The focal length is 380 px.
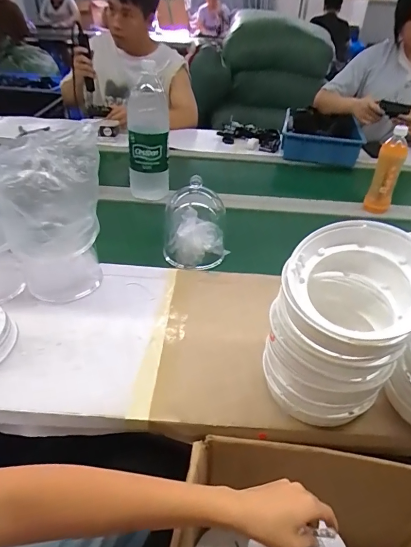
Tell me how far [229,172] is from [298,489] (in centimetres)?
102.5

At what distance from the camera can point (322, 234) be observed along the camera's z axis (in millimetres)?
460

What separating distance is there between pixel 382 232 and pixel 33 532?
46.4cm

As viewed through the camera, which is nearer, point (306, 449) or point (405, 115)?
point (306, 449)

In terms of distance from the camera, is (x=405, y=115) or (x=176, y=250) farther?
(x=405, y=115)

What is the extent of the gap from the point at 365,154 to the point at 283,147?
257mm

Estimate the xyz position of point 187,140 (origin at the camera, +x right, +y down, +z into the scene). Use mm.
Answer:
(-63, -472, 1341)

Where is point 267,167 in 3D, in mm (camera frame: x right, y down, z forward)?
(205, -352, 1257)

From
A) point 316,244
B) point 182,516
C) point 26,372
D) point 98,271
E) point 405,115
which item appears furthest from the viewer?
point 405,115

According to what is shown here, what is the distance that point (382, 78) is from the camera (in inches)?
51.94

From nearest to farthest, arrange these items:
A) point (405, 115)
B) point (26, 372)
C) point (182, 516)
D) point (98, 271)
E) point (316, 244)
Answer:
1. point (182, 516)
2. point (316, 244)
3. point (26, 372)
4. point (98, 271)
5. point (405, 115)

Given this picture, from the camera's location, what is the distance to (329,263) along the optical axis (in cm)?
48.4

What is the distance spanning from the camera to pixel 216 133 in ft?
4.304

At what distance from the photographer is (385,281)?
468 millimetres

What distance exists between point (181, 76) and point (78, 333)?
996mm

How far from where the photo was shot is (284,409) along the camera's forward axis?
492mm

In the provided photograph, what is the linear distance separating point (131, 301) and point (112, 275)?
0.084 metres

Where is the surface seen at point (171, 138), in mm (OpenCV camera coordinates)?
(-115, -451, 1267)

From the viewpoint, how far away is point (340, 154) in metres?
1.180

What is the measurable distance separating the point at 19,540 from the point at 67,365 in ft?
0.875

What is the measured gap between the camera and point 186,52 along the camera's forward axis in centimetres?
225.0

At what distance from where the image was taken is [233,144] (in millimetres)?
1286

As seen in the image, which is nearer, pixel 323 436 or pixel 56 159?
pixel 323 436
